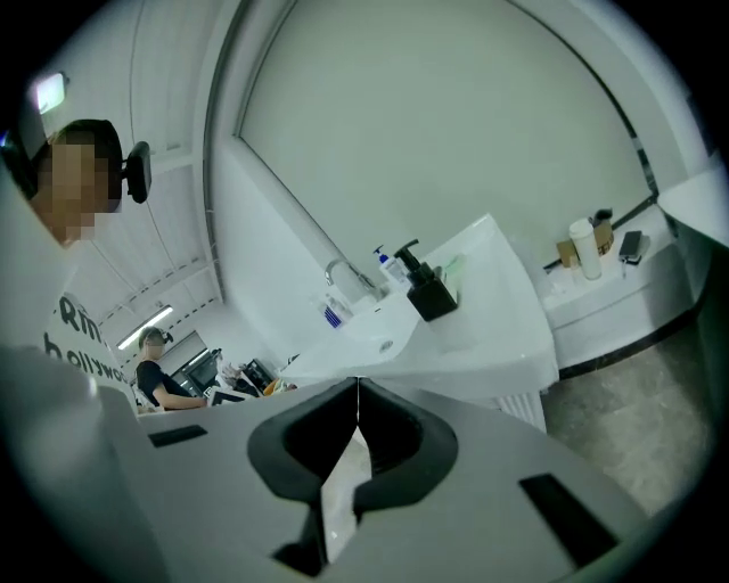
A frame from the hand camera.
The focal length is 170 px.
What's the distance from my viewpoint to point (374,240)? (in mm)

932 millimetres

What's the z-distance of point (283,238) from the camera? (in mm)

1084 millimetres

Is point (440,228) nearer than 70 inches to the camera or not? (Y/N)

Y

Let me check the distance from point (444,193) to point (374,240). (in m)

0.439 metres

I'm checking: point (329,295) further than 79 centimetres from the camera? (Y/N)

Y

